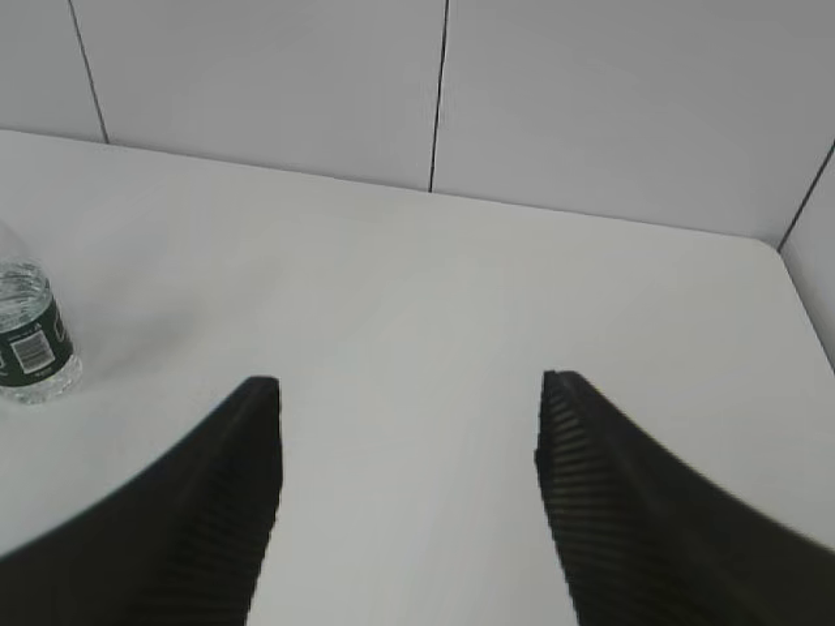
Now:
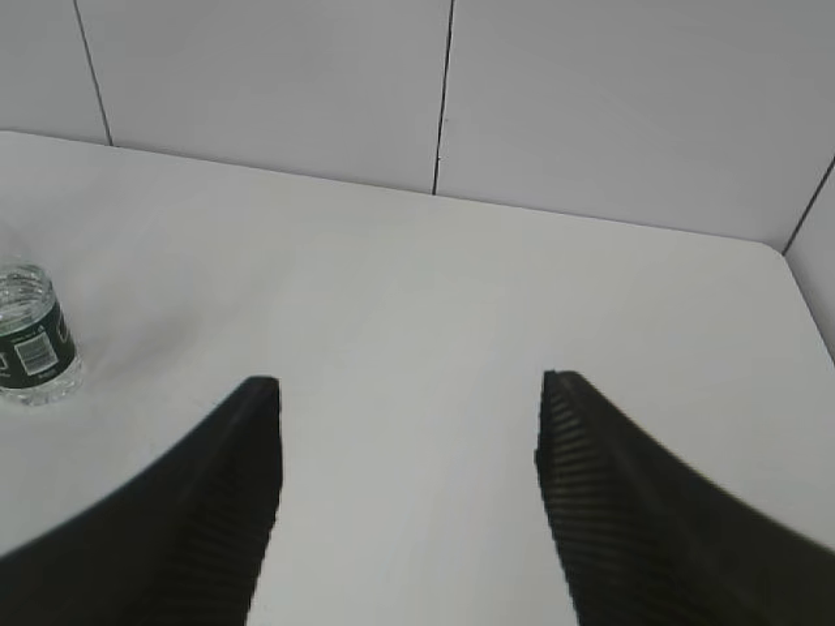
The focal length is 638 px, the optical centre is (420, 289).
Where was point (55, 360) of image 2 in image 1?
[52, 358]
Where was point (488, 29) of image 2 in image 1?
[484, 26]
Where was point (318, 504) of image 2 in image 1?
[316, 500]
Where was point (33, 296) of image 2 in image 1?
[29, 294]
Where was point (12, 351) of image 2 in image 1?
[9, 349]
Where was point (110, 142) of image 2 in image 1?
[106, 140]
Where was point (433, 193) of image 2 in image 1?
[430, 190]
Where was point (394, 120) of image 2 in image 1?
[391, 118]
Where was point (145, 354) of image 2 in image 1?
[142, 352]
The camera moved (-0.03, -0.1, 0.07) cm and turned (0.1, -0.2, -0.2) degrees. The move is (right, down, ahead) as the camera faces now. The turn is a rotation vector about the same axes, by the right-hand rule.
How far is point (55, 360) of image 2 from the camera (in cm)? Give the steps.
In image 1: (52, 358)
Lens distortion: small
With the camera's turn undone = (52, 358) rotated by (-0.1, 0.2, 0.2) degrees = (55, 358)
Disparity in y = 358 − 360 = -2 px, too small to triangulate
Depth by eye ≈ 46.3 cm
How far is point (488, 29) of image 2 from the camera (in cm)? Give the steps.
In image 1: (484, 26)
Lens distortion: small
With the camera's turn undone = (484, 26) rotated by (-0.1, 0.2, 0.2) degrees = (487, 27)
Disparity in y = 27 − 29 = -2 px, too small to triangulate
Depth by eye ≈ 61.1 cm
